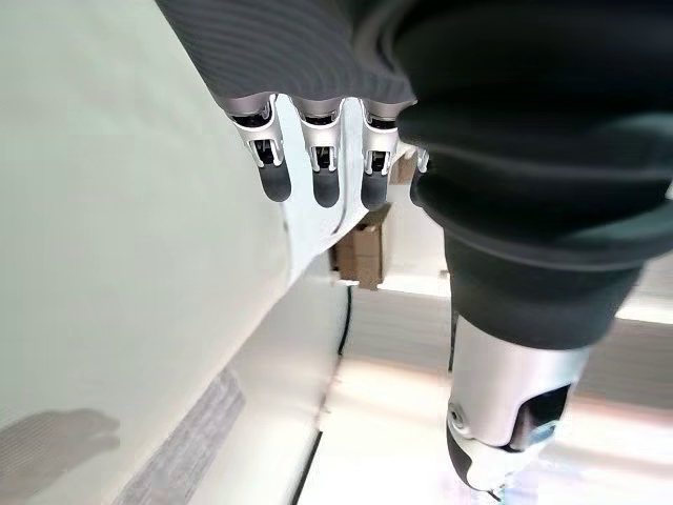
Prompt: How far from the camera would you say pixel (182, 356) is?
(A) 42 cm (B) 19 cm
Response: (A) 42 cm

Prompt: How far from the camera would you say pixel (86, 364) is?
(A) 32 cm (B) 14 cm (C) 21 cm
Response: (A) 32 cm

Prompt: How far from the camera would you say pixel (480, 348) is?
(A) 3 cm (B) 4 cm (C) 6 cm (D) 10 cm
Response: (D) 10 cm

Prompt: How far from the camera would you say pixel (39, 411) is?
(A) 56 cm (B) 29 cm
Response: (B) 29 cm

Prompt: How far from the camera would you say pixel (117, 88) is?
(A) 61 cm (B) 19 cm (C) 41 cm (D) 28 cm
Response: (D) 28 cm

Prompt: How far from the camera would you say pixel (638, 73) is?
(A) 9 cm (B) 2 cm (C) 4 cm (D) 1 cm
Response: (C) 4 cm

